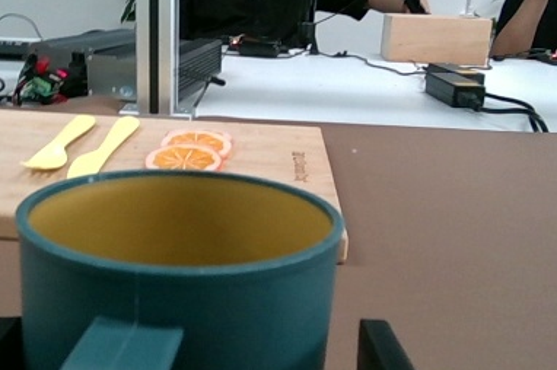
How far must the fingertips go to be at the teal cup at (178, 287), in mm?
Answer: Close to 69 mm.
